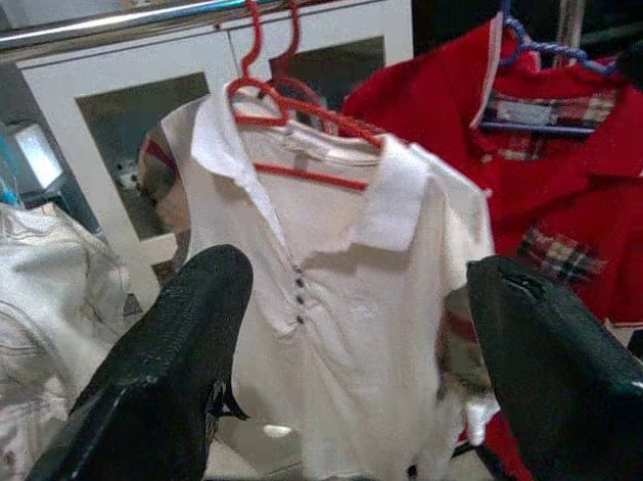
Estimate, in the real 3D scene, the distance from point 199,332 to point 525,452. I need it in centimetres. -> approx. 6.5 cm
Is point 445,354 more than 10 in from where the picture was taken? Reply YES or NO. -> YES
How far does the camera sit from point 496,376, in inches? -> approx. 3.6 in
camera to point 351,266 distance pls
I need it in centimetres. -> approx. 40.4 cm
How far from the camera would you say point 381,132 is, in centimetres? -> approx. 32.4 cm
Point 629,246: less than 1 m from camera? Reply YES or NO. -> YES
